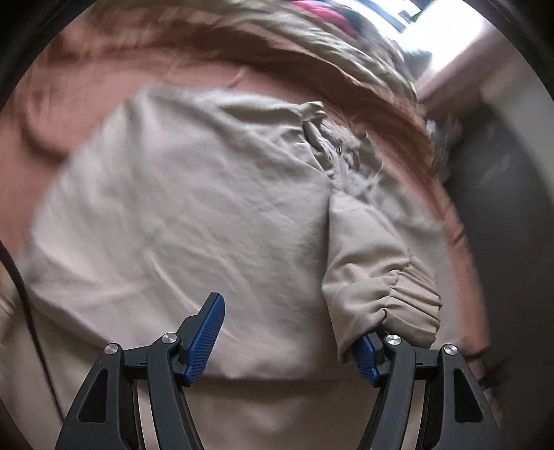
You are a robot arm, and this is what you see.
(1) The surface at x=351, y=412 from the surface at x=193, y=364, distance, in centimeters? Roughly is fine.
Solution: 17 centimeters
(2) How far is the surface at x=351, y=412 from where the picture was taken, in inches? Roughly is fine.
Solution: 6 inches
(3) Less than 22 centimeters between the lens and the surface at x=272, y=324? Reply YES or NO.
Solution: YES
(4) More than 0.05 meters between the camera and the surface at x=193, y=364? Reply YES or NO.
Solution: YES
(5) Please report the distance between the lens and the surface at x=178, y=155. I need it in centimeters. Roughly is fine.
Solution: 18 centimeters
